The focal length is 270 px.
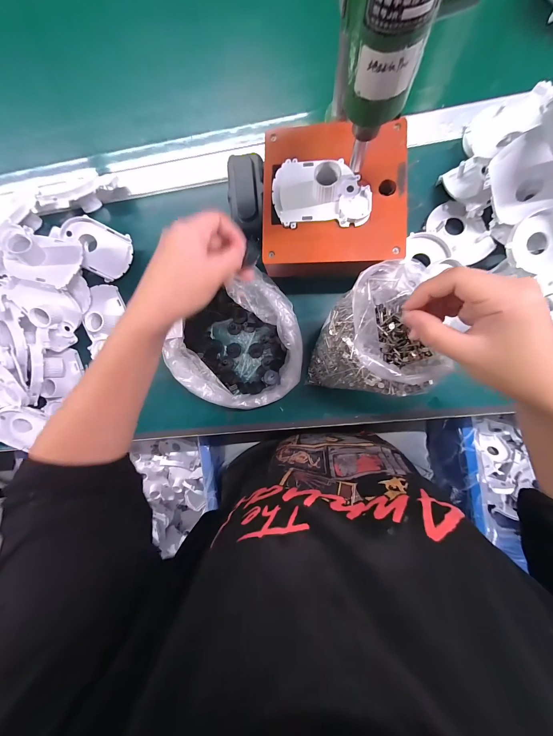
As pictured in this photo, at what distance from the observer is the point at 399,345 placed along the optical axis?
0.265m

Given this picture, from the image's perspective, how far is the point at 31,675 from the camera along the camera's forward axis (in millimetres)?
145

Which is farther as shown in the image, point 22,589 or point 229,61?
point 229,61

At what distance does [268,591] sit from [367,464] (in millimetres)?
166

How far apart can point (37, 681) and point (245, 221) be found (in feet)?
1.389

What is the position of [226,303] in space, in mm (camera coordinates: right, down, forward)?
(-68, -88, 366)

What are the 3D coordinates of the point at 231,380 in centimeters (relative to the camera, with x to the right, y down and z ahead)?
(-6.0, 1.8, 36.8)

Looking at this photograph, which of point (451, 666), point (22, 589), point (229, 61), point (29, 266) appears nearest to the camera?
point (451, 666)

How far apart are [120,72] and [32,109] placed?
46.7cm

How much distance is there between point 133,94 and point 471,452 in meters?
2.115

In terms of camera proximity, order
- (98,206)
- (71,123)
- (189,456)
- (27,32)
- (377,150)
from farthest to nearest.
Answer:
(71,123) > (27,32) > (189,456) > (98,206) > (377,150)

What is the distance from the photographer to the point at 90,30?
3.909 feet

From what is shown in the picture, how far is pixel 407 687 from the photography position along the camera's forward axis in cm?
14.1

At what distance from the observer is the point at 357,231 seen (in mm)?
288

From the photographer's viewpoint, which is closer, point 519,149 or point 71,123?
point 519,149

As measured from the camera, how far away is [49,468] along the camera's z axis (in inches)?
8.89

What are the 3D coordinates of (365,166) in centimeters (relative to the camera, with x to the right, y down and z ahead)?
(9.4, -21.3, 28.6)

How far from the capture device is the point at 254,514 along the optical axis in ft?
0.731

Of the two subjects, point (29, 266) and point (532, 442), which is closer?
point (532, 442)

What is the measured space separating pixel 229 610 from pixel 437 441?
1.721 ft

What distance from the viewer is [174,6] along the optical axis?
1.294 meters

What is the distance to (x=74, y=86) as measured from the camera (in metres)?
1.244

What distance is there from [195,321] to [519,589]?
1.290 ft
